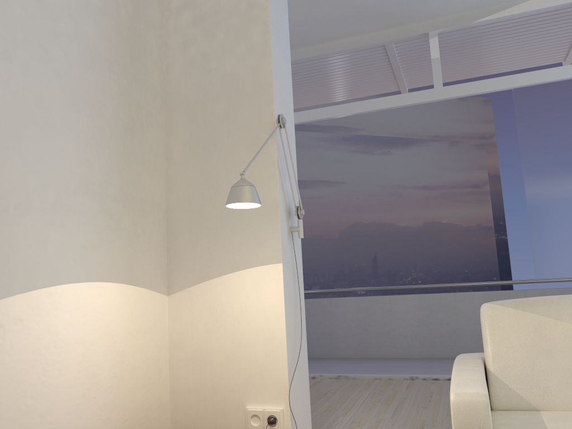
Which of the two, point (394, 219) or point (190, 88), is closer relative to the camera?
point (190, 88)

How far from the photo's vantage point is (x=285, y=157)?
2726mm

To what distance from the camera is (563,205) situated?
4.54 metres

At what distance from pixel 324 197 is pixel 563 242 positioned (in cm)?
570

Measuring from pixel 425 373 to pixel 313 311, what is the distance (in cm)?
182

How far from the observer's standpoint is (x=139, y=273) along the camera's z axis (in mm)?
2618

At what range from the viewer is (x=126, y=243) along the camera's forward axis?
2.54 meters

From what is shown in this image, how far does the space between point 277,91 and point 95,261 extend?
1.36m

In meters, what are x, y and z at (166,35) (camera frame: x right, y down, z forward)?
(-0.74, -1.11, 3.06)

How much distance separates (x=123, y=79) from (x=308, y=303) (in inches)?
170

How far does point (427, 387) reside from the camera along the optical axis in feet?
14.5

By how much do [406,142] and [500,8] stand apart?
5.95 meters

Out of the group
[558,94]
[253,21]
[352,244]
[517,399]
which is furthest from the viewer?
[352,244]

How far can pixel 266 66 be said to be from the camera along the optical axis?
2801 millimetres

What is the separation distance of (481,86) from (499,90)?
175 mm

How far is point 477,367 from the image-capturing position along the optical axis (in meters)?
2.17

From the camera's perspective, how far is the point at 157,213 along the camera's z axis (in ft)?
9.29

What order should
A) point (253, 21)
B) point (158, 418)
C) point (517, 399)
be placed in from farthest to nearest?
1. point (253, 21)
2. point (158, 418)
3. point (517, 399)

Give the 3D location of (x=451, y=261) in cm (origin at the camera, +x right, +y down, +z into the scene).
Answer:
(359, 102, 1074)

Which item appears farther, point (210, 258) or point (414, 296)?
point (414, 296)

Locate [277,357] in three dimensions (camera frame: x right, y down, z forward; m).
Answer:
(-0.04, 0.75, 2.58)

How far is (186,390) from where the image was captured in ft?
8.98

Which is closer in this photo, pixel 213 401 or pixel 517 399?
pixel 517 399
